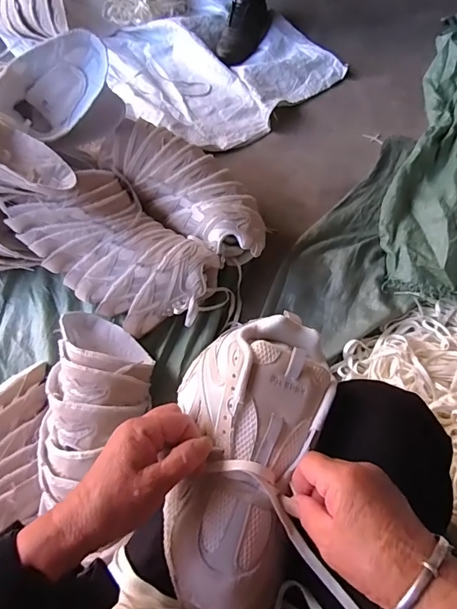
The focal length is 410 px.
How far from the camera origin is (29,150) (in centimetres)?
75.3

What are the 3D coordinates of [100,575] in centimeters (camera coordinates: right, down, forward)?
(-9.7, 20.6, 33.6)

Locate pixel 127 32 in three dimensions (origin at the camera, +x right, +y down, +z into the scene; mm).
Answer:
(-323, -874, 1278)

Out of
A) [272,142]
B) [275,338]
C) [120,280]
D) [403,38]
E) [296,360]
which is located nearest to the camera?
[296,360]

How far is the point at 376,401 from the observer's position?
37.9 centimetres

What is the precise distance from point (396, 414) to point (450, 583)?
5.29 inches

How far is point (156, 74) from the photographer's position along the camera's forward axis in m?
1.183

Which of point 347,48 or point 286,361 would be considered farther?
point 347,48

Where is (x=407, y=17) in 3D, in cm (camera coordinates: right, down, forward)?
(56.6, -91.1, 121.4)

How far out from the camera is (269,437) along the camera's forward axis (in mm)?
349

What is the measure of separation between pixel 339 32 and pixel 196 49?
17.99 inches

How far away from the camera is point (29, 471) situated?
69.6 centimetres

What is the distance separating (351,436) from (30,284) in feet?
2.697

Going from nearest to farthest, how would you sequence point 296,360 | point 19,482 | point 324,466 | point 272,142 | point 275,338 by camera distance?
point 324,466, point 296,360, point 275,338, point 19,482, point 272,142

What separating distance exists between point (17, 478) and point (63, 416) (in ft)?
0.482

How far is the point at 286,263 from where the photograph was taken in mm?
887

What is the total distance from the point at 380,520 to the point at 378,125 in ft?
3.378

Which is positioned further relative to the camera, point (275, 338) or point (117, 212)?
point (117, 212)

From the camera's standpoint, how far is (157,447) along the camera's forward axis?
334 mm

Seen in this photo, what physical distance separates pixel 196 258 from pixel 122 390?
0.266m

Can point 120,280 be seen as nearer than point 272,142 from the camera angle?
Yes

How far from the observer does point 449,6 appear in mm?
1206

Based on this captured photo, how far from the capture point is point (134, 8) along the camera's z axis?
125.5 centimetres
